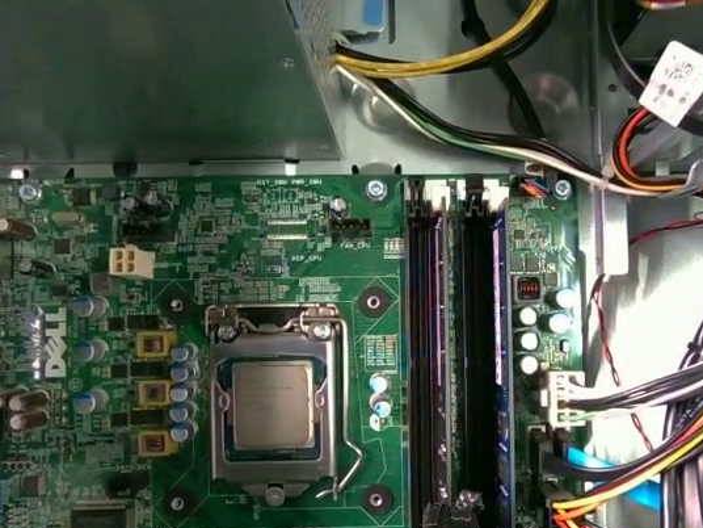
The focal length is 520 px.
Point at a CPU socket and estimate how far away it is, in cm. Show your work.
Pixel: (272, 405)
Opposite edges: (274, 305), (280, 501)
Size in pixels = sqrt((280 - 274)**2 + (501 - 305)**2) = 196 px
Physical size ~ 7.4 cm
Depth = focal length * physical size / size in pixels = 520 * 7.4 / 196 = 19.6 cm
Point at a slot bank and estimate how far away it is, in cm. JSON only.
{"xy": [434, 381], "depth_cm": 19.7}
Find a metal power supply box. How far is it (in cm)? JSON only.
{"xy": [158, 78], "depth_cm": 14.3}
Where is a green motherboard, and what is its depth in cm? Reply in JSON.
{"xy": [158, 524], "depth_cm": 19.6}
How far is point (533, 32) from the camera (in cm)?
16.2
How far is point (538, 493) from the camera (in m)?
0.195
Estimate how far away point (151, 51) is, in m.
0.129
